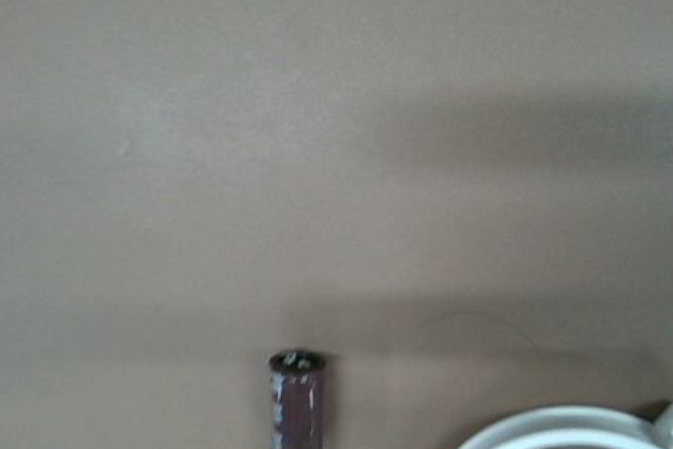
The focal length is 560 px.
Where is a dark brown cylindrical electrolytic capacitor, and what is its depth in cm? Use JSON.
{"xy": [294, 413], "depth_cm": 28.3}
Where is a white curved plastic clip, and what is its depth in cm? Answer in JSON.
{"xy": [533, 435], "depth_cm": 27.7}
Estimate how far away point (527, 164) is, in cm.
26.4
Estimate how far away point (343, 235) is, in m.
0.282
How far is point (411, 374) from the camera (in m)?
0.299
